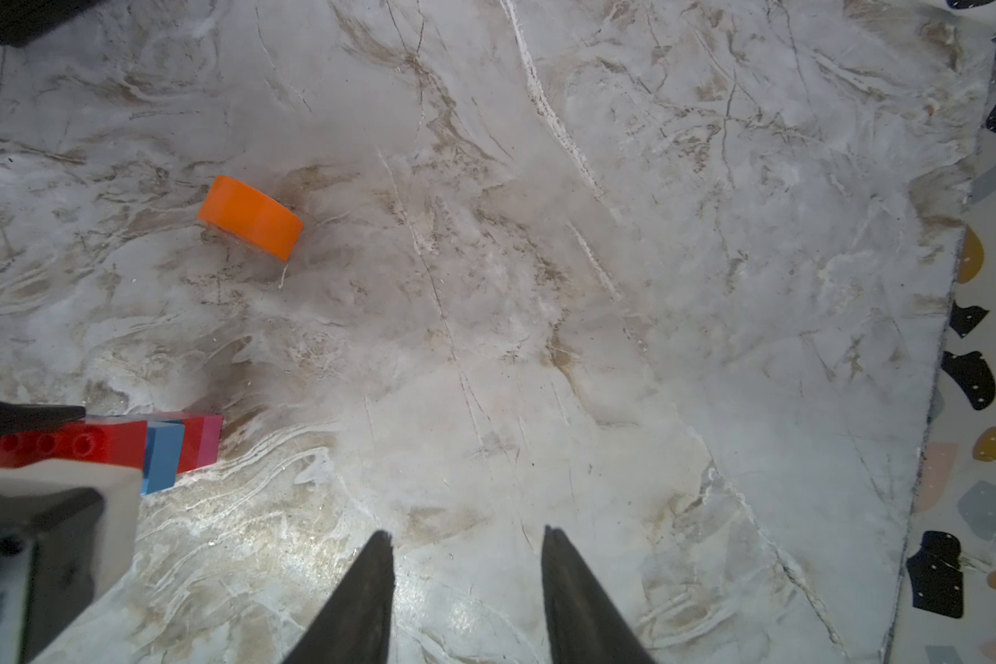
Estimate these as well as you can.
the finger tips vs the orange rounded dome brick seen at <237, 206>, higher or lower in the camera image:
Lower
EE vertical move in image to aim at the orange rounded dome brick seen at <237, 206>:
Up
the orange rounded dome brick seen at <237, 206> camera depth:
25.4 cm
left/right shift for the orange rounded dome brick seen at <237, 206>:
Left: 15.8 cm
